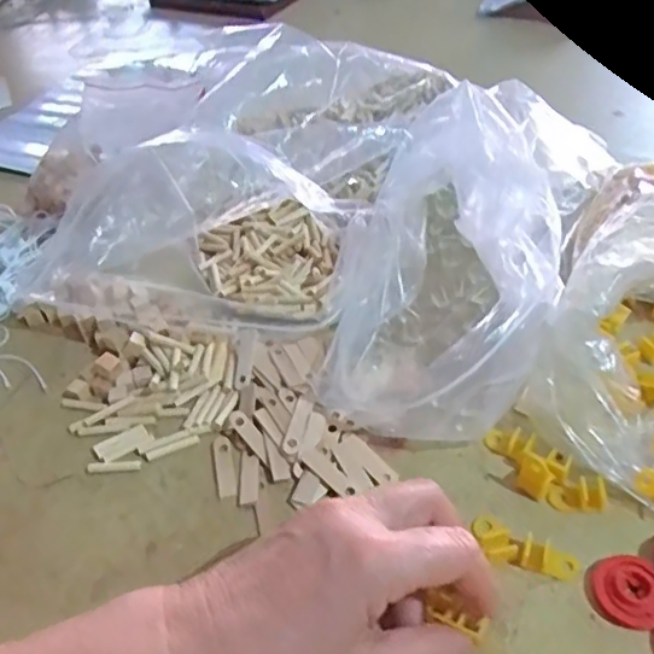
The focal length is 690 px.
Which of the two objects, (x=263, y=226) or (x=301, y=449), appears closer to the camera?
(x=301, y=449)

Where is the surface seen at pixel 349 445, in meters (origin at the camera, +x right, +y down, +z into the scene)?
(0.012, 0.065, 0.376)

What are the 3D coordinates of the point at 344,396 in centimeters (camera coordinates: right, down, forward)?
(1.0, 4.0, 40.0)

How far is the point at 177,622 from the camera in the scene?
254 millimetres

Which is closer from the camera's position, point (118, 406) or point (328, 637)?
point (328, 637)

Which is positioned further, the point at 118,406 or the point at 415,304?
the point at 415,304

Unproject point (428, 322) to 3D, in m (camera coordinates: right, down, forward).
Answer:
(0.068, -0.003, 0.462)

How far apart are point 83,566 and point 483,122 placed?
340 mm

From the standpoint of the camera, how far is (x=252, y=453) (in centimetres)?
38.0

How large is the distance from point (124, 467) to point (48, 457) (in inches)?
1.85

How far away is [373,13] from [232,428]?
73.0 centimetres

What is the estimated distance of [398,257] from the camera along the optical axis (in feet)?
1.48

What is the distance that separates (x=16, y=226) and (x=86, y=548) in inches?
12.65

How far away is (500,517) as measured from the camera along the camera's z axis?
0.34 metres

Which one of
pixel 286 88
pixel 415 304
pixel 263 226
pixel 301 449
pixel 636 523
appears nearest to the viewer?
pixel 636 523

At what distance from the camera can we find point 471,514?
1.138 feet

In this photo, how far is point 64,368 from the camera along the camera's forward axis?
45.1cm

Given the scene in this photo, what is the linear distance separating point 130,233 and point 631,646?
1.334 feet

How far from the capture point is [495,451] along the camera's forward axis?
1.230ft

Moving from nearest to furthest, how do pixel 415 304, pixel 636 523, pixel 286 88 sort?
pixel 636 523 < pixel 415 304 < pixel 286 88

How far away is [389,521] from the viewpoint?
28.0 cm

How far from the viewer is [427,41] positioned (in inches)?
33.49

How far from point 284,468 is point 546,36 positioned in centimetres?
69.1
